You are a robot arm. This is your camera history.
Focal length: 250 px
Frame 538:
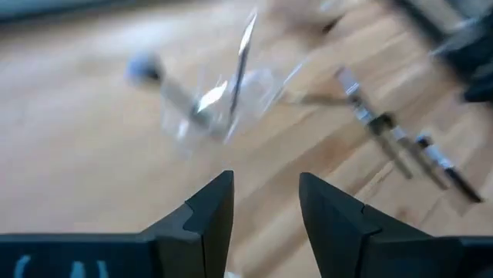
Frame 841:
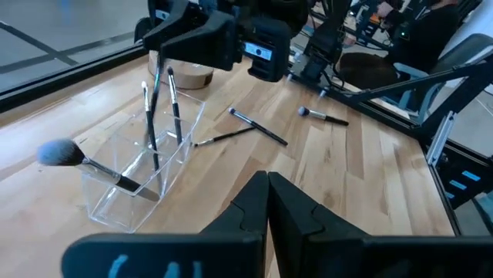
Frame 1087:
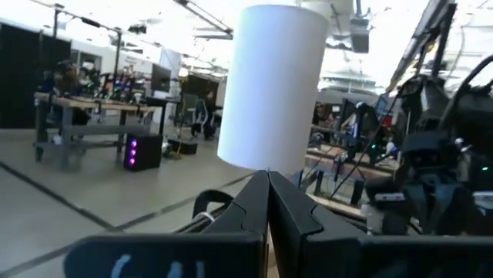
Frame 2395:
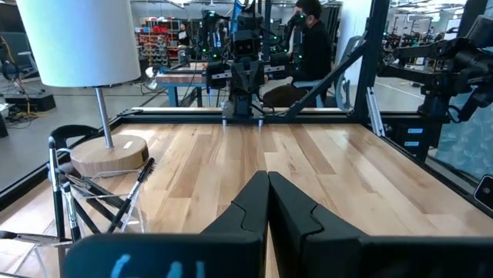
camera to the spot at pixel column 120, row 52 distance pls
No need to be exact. About 41 cm
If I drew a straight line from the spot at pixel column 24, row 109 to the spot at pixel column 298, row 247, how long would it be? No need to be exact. About 509 cm
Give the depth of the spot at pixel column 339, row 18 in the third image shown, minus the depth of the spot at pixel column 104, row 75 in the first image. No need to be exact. 381 cm
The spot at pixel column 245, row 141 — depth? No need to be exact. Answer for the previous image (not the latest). About 40 cm
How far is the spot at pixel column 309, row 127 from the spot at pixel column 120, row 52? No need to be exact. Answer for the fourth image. About 52 cm
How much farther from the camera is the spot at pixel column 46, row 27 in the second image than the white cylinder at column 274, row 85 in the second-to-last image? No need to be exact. 180 cm
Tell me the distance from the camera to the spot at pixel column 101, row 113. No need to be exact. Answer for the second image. About 40 cm
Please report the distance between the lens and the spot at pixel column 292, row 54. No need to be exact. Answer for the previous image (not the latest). About 37 cm
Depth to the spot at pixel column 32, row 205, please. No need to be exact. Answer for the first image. About 24 cm
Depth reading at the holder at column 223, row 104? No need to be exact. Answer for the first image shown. About 35 cm
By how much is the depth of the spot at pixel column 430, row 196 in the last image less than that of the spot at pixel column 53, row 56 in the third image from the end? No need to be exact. 149 cm
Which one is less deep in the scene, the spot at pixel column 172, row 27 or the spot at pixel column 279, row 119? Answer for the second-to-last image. The spot at pixel column 279, row 119
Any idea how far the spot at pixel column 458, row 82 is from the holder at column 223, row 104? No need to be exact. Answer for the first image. About 53 cm
